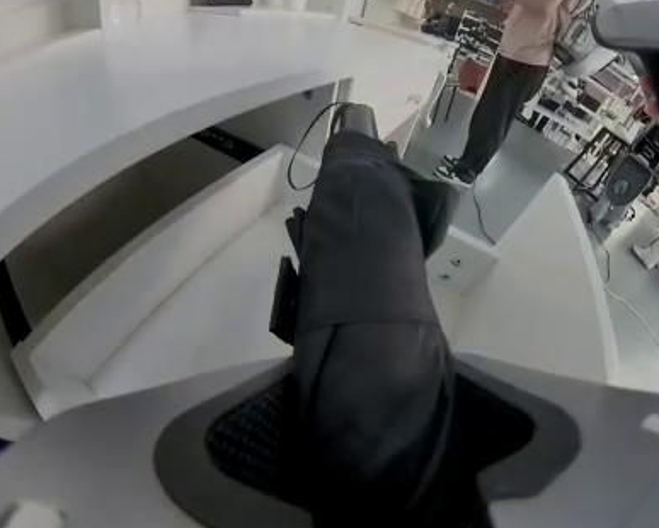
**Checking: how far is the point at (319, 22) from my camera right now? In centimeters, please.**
43.4 centimeters

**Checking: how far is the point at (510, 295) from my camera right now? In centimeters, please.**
18.6 centimeters

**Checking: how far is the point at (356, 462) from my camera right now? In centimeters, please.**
7.5 centimeters

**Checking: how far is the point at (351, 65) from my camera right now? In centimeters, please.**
20.5 centimeters

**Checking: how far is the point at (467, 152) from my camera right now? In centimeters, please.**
132.0 centimeters

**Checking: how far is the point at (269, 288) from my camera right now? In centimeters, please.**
28.6 centimeters

